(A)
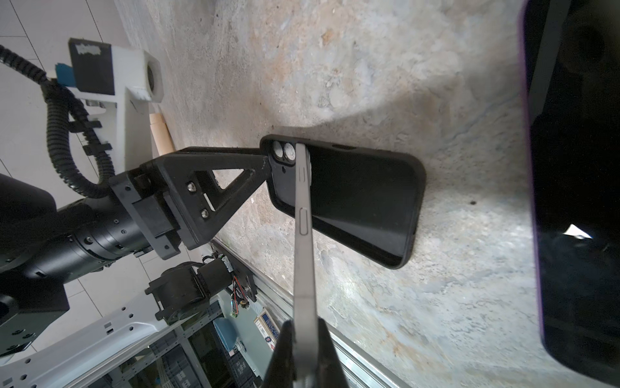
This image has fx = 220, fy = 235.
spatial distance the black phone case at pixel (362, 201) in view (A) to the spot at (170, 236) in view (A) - 14.2 cm
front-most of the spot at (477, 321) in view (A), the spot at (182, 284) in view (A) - the spot at (477, 321) in view (A)
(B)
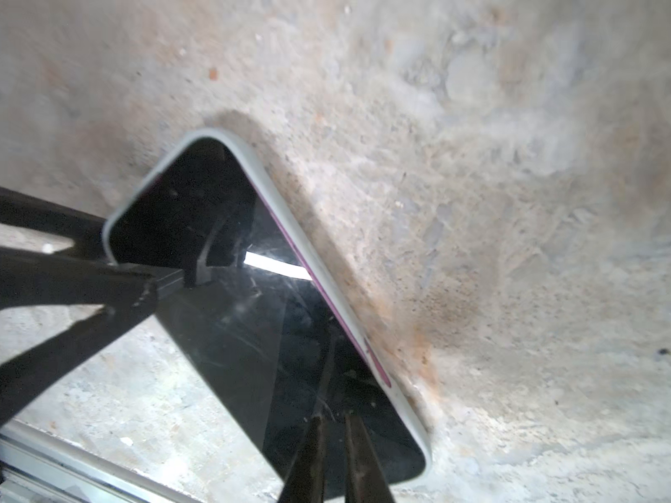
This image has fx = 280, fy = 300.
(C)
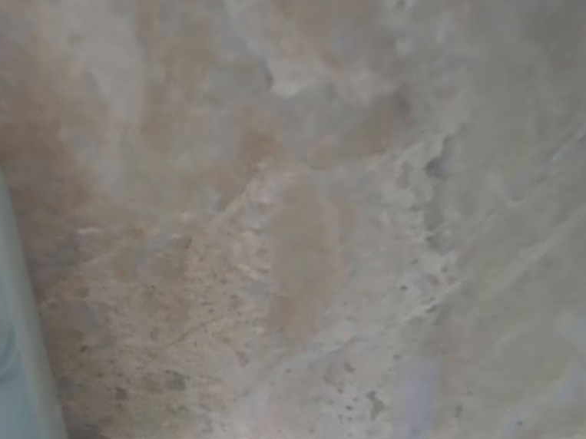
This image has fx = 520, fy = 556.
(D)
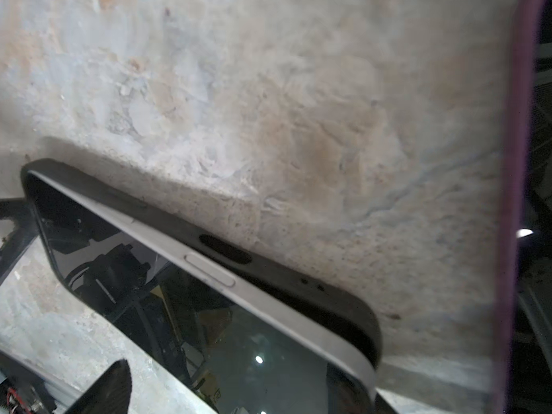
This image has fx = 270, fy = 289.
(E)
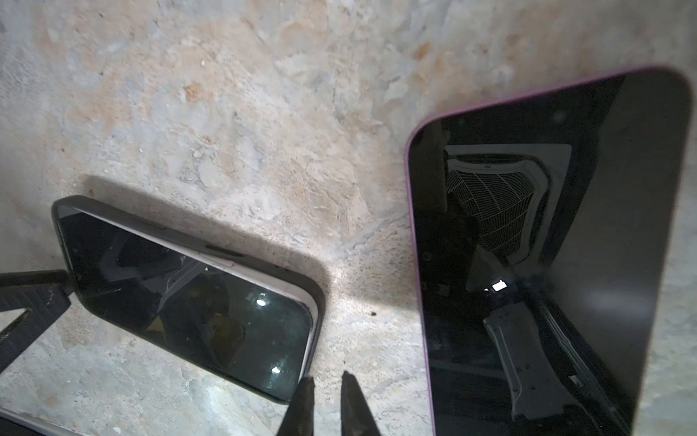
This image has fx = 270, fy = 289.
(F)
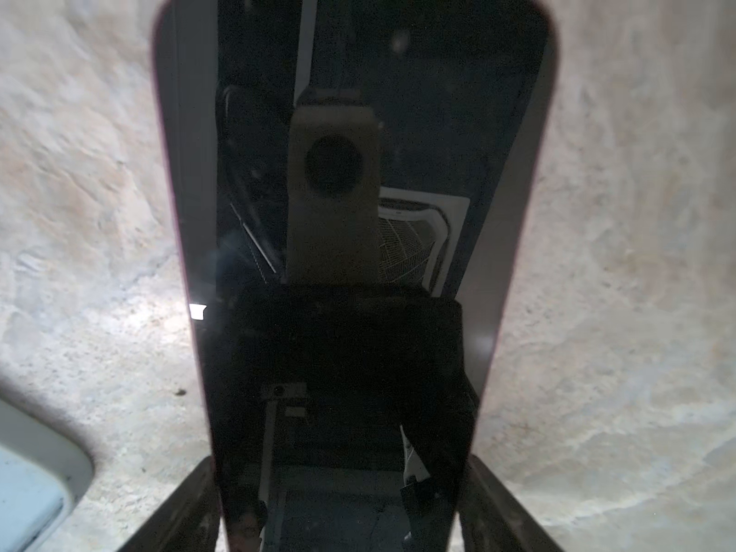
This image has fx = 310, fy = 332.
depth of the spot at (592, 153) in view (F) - 7.6 cm
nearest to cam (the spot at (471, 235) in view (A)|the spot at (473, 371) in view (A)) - the spot at (471, 235) in view (A)
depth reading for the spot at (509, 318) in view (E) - 10.2 cm
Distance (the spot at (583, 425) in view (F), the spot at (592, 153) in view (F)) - 7.1 cm
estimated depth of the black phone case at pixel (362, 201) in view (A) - 15.0 cm
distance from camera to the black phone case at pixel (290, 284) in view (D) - 8.0 cm
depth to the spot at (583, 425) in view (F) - 9.7 cm
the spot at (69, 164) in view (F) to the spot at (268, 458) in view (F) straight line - 8.1 cm
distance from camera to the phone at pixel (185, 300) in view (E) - 12.7 cm
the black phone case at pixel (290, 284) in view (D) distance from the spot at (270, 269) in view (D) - 0.8 cm
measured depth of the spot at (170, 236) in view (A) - 16.2 cm
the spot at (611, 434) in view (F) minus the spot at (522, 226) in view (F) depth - 2.1 cm
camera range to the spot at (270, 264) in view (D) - 8.7 cm
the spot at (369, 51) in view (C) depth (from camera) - 9.8 cm
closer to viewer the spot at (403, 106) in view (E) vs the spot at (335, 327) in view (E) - the spot at (403, 106) in view (E)
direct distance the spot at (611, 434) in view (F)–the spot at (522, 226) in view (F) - 6.9 cm
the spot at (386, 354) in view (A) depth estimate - 20.0 cm
